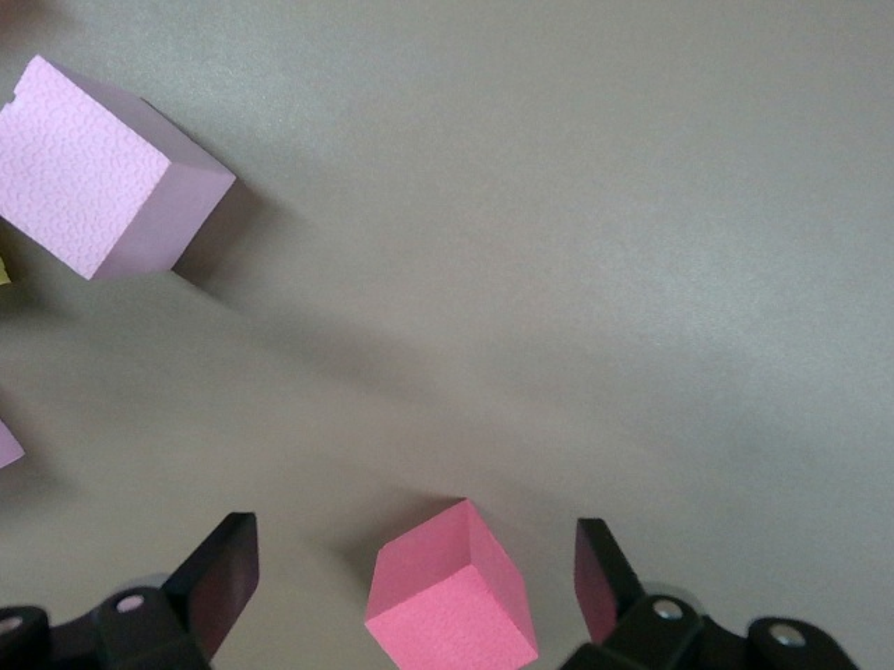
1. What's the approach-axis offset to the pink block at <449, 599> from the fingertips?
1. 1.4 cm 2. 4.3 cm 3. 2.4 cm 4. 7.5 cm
4
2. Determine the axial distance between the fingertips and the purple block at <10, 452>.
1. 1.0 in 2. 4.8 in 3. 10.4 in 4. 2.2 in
2
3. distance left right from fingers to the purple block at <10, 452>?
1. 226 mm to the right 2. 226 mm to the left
2
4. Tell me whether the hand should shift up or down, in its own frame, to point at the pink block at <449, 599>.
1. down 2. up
1
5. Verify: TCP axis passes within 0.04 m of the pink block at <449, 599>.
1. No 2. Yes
1
